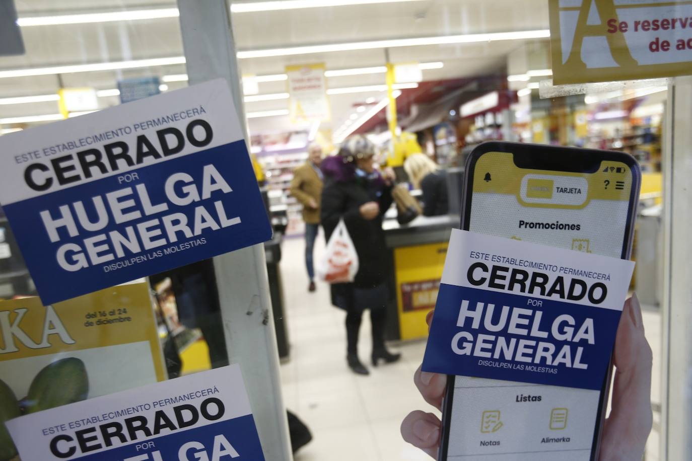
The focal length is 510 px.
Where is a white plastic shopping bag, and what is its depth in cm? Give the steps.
Position in the image: (338, 257)
Edge pixels: (334, 283), (343, 220)
Size in pixels = sqrt((343 - 334)**2 + (283 - 220)**2) = 64 px
Real size ~ 39.6 cm
Depth = focal length * real size / size in pixels = 510 * 39.6 / 64 = 315.6 cm
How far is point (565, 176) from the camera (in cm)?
160.0
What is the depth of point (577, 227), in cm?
162.3
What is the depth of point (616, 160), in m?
1.610
